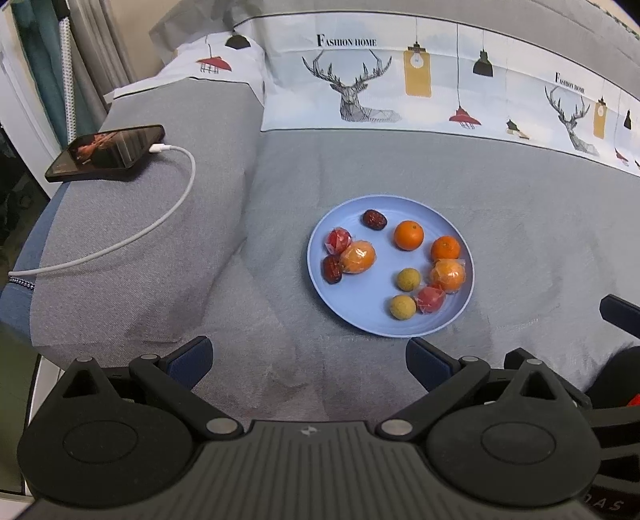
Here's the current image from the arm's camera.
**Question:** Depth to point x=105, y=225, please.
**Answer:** 21.0 cm or so.

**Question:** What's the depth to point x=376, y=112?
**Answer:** Roughly 54.3 cm from the viewpoint.

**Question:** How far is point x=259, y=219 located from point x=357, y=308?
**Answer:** Best guess: 18.3 cm.

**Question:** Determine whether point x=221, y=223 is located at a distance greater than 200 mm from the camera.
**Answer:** yes

